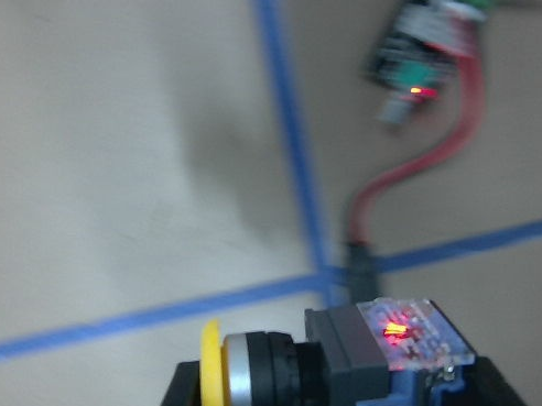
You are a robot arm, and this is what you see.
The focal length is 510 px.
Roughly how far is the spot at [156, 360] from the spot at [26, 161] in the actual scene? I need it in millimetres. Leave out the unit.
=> 125
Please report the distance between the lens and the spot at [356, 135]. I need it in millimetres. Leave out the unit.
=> 247
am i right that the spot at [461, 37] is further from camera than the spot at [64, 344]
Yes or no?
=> No.
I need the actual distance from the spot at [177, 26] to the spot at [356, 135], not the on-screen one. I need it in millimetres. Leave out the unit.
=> 98
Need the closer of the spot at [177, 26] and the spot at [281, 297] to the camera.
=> spot at [177, 26]
